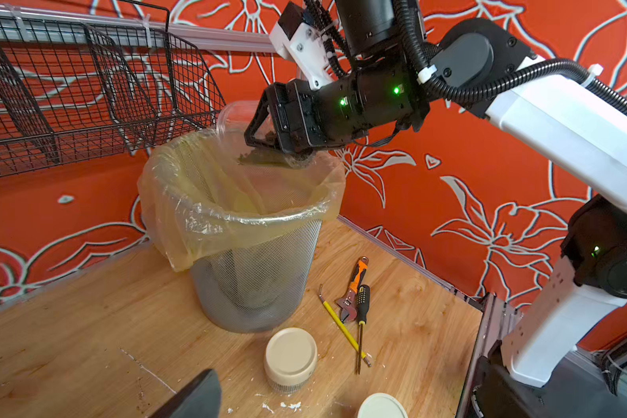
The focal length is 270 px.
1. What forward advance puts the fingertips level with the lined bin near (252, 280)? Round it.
Approximately 28 cm.
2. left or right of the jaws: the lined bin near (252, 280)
Left, as far as I can tell.
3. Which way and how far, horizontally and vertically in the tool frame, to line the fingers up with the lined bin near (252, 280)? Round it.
It's 15 cm left and 17 cm down.
